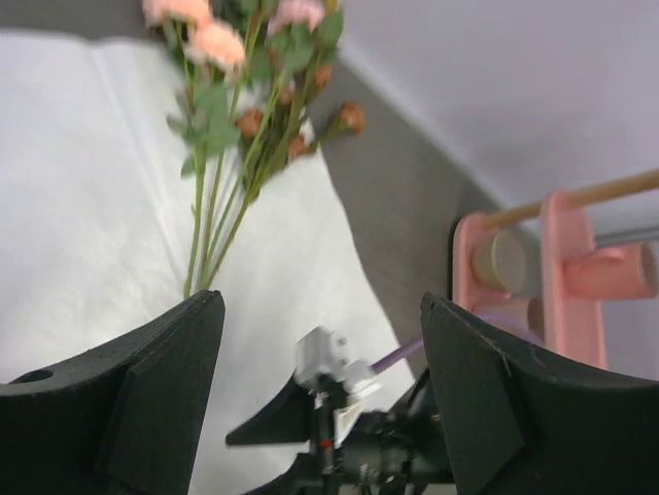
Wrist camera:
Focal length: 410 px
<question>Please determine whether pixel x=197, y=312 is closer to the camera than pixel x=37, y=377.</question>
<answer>No</answer>
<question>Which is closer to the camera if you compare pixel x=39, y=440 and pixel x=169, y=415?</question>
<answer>Pixel x=39, y=440 is nearer the lens.</answer>
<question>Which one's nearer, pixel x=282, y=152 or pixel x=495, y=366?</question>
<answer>Pixel x=495, y=366 is closest.</answer>
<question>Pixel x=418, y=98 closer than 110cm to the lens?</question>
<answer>Yes</answer>
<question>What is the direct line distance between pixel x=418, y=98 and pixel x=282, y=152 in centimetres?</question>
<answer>approx 36.1cm</answer>
